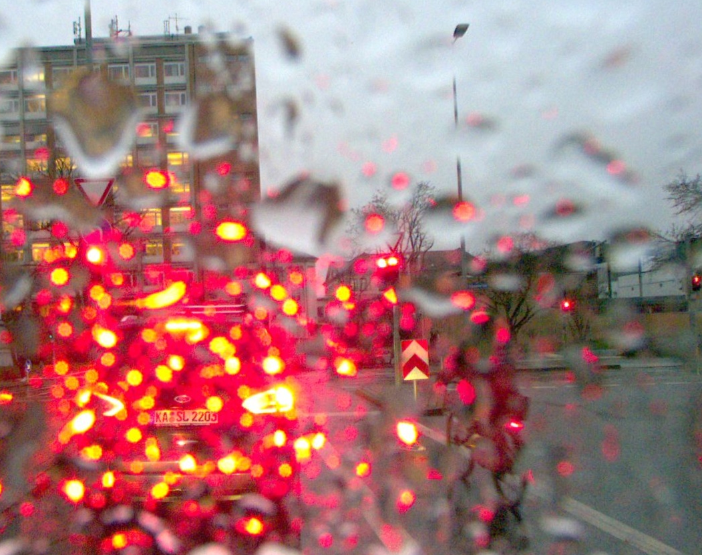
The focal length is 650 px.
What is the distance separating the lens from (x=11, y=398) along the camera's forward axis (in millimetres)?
26274

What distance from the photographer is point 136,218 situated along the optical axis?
40.7 feet

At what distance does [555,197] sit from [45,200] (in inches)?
369

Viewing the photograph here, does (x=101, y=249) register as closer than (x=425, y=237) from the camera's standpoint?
Yes

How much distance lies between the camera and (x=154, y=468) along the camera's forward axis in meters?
4.49

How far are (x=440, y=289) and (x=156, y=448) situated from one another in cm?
1202

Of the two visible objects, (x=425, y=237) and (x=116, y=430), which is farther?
(x=425, y=237)

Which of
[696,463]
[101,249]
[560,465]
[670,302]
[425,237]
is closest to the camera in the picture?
[560,465]

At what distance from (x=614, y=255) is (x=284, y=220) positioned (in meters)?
74.5

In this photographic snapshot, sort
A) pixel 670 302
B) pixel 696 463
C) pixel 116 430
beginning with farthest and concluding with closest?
1. pixel 670 302
2. pixel 696 463
3. pixel 116 430

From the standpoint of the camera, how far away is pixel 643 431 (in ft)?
33.0

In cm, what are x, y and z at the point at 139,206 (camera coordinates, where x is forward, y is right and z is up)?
(1243, -423, 140)

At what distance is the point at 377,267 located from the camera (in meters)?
13.0

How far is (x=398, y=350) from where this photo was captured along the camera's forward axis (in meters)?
12.9

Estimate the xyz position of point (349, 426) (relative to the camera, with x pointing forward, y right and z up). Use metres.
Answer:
(12.61, -0.11, -2.85)

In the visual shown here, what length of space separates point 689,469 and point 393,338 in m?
6.11

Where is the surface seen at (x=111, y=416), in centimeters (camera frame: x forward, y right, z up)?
(448, -177, -100)

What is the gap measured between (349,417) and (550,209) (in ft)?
17.0

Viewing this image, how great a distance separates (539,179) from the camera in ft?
41.2

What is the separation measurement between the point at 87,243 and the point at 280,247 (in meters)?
5.18

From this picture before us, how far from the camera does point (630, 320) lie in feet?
195

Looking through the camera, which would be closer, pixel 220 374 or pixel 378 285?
pixel 220 374

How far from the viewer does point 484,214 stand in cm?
1280
